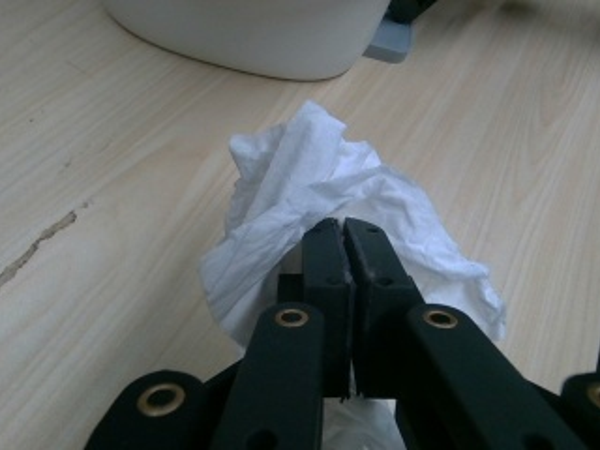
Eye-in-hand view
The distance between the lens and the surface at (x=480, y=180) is 25.6 cm.
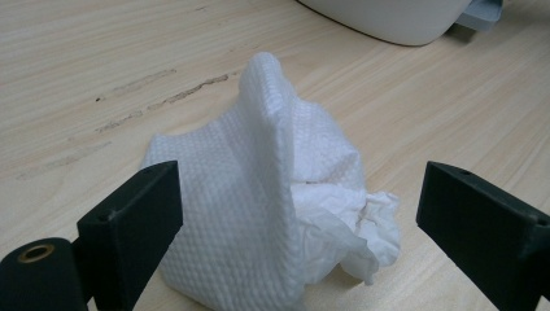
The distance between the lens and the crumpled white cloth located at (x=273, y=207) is 11.5 cm.
